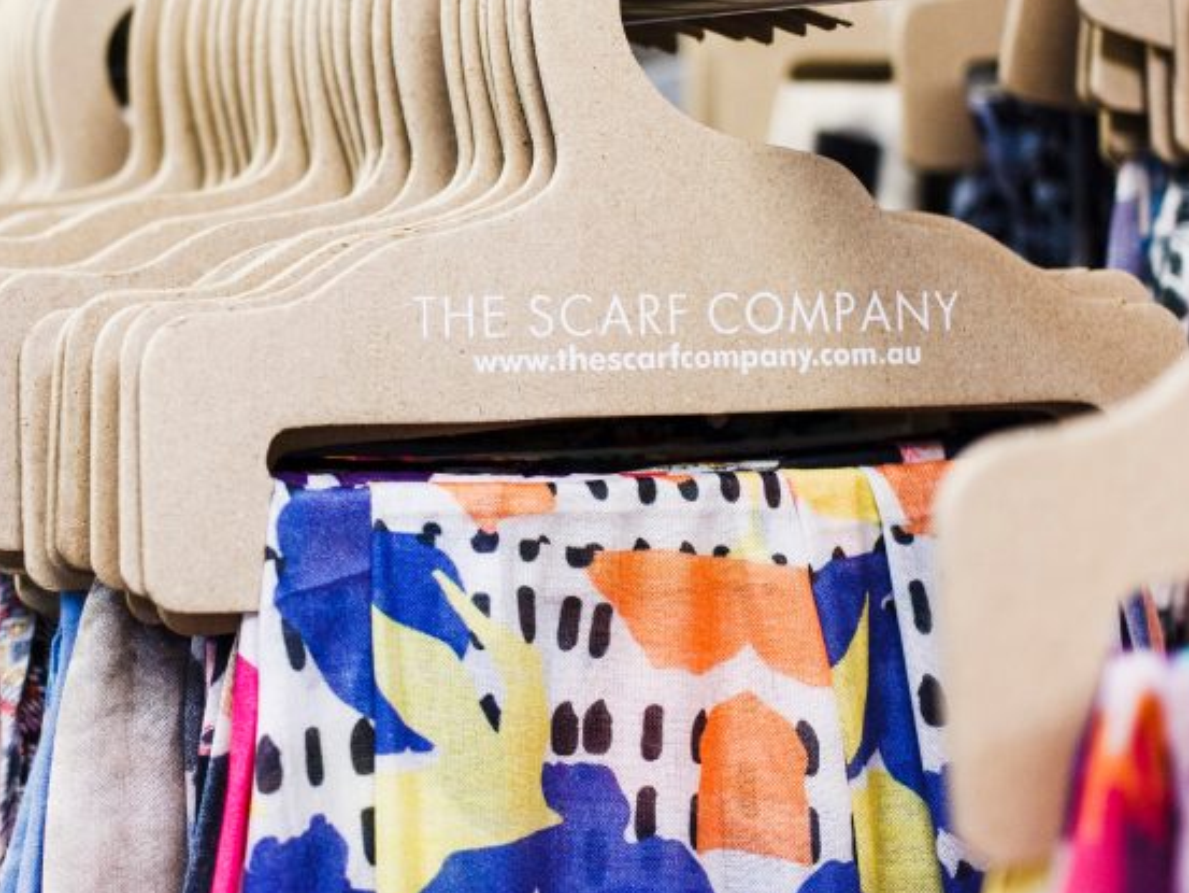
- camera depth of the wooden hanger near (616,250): 89.7 centimeters.
